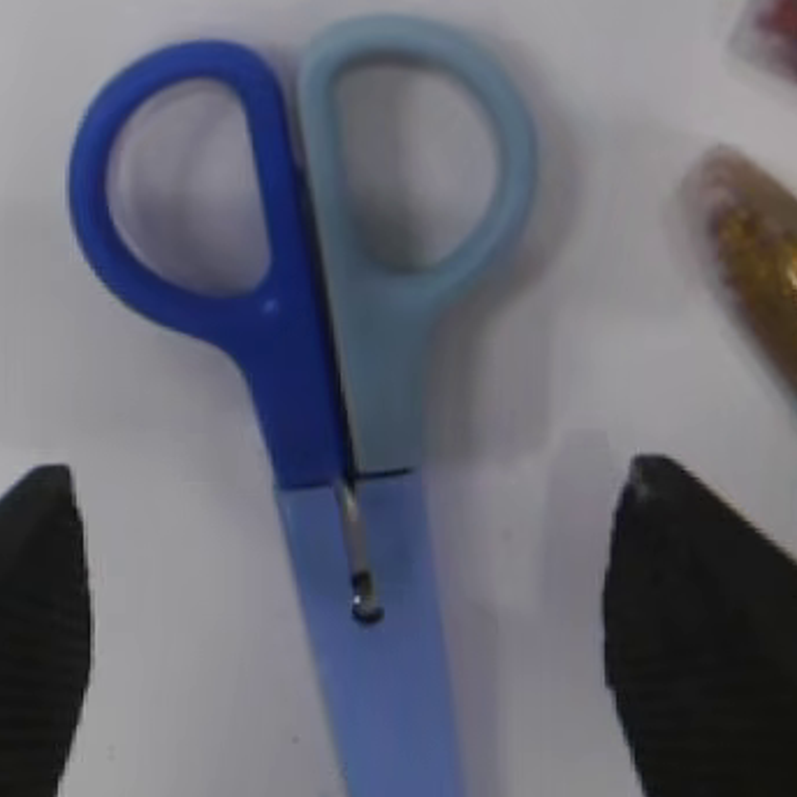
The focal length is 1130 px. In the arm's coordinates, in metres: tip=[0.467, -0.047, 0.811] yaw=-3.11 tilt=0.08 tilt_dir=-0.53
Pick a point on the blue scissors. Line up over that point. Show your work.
Blue scissors: at (313, 346)
Where the gripper would land: (349, 414)
Gap right in the picture ≈ -0.005 m
Gap up in the picture ≈ 0.009 m
Picture right, in the arm's axes = (cos(yaw), sin(yaw)) = (cos(-3.11), sin(-3.11)) = (-1.000, -0.032)
Picture up, in the arm's axes = (-sin(yaw), cos(yaw)) = (0.032, -1.000)
Move = gap right × picture right + gap up × picture up = -0.005 × (-1.000, -0.032) + 0.009 × (0.032, -1.000) = (0.005, -0.009) m
New position = tip + move = (0.467, -0.047) + (0.005, -0.009) = (0.472, -0.056) m
Distance to move = √(0.005² + (-0.009)²) = 0.010 m
Lined up to begin with (within 0.02 m)? 0.010 < 0.02, so yes
